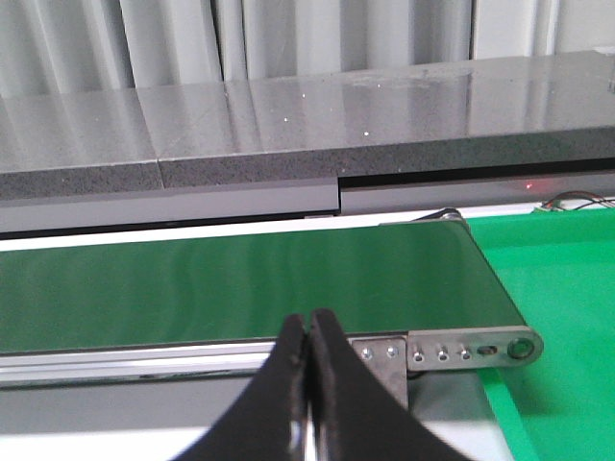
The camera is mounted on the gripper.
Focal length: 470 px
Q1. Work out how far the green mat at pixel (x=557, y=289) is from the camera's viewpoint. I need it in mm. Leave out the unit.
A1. 428

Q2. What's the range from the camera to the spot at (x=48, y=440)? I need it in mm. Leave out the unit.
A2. 331

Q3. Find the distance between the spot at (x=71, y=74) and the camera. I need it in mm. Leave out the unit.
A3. 1203

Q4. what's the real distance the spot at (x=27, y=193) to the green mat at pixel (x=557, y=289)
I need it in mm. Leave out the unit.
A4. 614

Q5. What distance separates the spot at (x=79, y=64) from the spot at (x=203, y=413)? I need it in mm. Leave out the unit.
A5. 1132

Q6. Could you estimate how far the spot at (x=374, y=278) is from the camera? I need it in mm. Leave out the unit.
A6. 352

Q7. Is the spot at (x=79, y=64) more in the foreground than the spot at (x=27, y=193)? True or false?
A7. false

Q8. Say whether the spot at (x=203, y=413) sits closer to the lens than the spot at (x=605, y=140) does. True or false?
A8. true

